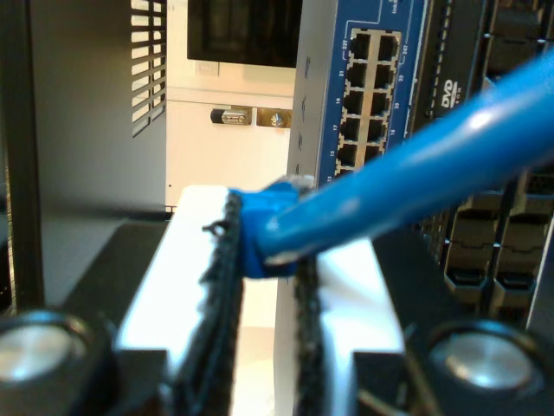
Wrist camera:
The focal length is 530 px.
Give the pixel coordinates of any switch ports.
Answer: x=368, y=95
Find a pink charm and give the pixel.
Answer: The camera can't see the pink charm from here.
